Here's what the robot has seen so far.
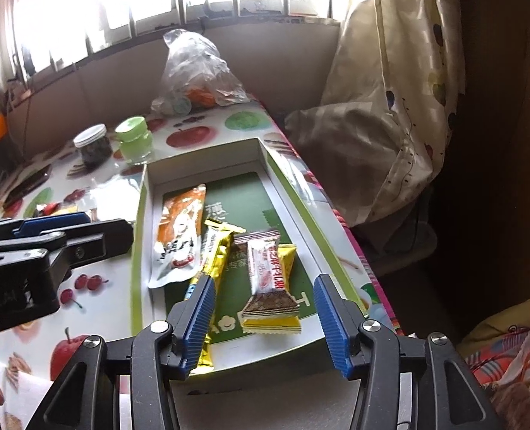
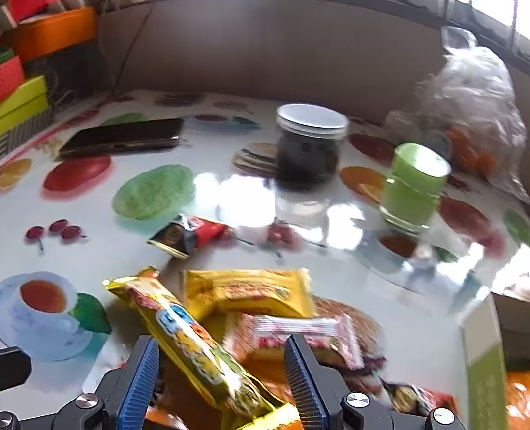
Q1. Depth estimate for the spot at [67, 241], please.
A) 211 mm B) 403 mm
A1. A

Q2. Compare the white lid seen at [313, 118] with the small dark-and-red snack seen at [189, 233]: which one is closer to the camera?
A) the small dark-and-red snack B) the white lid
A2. A

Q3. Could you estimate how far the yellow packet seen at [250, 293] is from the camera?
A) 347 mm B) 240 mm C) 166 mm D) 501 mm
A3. C

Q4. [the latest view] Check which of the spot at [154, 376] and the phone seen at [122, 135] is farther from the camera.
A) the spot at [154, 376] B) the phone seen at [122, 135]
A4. B

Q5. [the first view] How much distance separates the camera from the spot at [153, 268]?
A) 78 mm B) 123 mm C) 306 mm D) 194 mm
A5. D

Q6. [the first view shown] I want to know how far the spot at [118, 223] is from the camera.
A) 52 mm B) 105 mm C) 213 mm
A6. B

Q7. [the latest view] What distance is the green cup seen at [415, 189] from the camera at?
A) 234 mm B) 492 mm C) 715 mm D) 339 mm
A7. A

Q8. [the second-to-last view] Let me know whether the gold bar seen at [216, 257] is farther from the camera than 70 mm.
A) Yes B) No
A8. A

